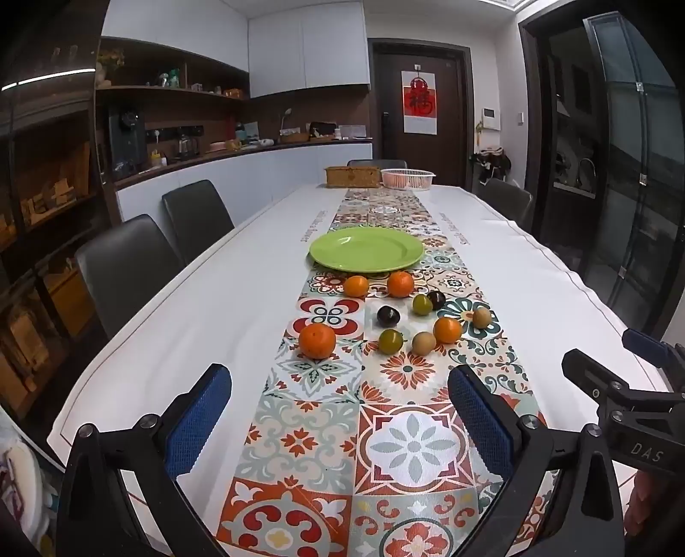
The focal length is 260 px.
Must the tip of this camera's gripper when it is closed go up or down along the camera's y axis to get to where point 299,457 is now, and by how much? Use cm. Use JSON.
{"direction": "down", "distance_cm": 10.5}

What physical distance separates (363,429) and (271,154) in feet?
7.47

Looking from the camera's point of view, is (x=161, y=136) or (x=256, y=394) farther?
(x=161, y=136)

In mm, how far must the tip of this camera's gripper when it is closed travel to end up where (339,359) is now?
161

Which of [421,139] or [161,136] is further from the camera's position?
[421,139]

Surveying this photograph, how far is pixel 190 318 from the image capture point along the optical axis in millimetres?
363

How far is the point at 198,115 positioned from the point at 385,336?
2210mm

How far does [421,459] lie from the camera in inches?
7.05

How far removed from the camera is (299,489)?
16.3cm

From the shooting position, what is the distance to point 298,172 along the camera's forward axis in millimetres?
2062

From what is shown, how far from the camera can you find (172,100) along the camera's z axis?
1.14 metres

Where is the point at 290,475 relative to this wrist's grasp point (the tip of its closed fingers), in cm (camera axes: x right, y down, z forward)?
(-3.9, 11.5, 4.2)

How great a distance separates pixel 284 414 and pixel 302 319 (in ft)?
0.49

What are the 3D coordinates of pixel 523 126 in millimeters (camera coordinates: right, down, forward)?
(1470, -1315, 1400)

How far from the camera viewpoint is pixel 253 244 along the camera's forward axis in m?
0.61

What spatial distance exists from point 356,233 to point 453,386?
1.666 feet

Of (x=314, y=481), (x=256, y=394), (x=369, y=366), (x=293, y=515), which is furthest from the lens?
(x=369, y=366)

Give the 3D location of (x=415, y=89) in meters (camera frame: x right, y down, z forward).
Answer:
(0.735, -1.937, 1.911)

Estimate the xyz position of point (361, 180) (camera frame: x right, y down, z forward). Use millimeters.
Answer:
(101, -519, 1156)

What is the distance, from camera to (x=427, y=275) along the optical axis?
1.433 ft

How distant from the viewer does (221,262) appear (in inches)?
21.00

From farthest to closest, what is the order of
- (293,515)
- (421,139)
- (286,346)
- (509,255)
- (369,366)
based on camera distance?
(421,139)
(509,255)
(286,346)
(369,366)
(293,515)

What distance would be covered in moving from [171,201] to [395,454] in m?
1.20

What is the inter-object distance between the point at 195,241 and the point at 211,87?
1.61 metres

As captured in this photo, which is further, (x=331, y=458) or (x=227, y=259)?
(x=227, y=259)

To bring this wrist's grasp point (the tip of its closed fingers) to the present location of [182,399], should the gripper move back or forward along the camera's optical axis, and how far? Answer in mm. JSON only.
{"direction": "back", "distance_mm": 55}

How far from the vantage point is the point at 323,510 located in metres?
0.15
